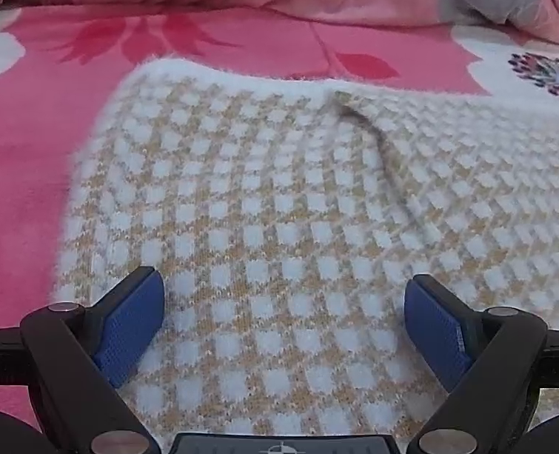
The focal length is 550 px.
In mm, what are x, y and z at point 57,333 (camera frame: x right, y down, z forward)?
(-38, 19, 89)

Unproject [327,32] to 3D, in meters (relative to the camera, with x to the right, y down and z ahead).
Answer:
(0.042, -0.170, 0.465)

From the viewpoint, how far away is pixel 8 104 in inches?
11.44

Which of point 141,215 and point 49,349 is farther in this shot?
point 141,215

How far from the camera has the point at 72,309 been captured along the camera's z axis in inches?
4.01

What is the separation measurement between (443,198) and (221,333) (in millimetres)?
95

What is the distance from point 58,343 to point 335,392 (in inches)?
3.00

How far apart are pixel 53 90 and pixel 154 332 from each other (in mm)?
237

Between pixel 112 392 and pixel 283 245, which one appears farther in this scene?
pixel 283 245

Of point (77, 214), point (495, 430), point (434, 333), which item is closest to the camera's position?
point (495, 430)

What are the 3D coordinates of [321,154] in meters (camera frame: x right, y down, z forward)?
(0.016, -0.027, 0.209)

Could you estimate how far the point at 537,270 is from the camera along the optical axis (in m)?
0.174

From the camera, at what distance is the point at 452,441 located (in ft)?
0.213

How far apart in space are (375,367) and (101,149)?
4.82 inches

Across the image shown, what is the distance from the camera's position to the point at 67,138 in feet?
0.888

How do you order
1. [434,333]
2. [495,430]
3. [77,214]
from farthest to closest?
[77,214], [434,333], [495,430]

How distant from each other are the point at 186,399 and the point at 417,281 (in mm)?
64

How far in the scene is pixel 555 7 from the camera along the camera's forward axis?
0.522 m

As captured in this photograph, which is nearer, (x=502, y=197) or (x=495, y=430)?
(x=495, y=430)

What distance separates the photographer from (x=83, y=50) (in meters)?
0.370

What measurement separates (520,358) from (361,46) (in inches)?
16.28

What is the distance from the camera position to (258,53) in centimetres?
40.8

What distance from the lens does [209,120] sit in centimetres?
21.7
